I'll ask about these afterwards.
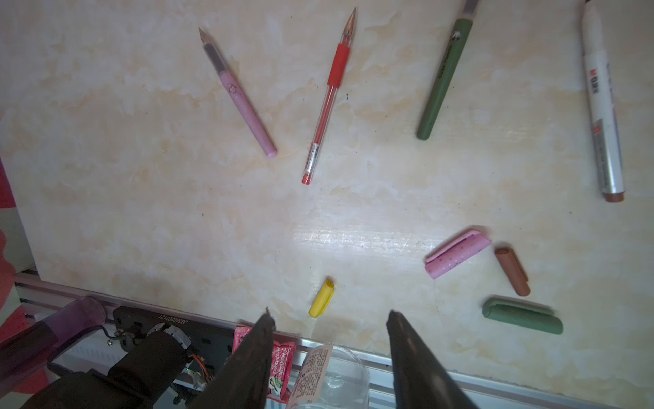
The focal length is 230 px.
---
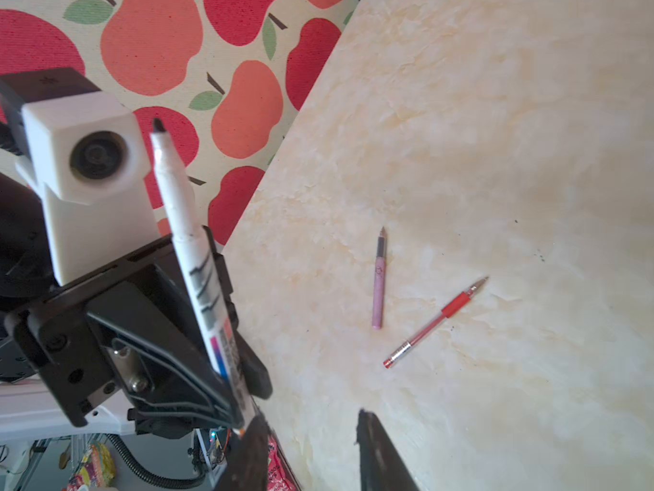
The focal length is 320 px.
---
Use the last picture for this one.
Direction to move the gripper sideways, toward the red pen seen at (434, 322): right.
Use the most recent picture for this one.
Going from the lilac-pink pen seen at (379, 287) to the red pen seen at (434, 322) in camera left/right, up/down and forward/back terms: 0.046 metres to the right, 0.028 metres down and 0.055 metres back.
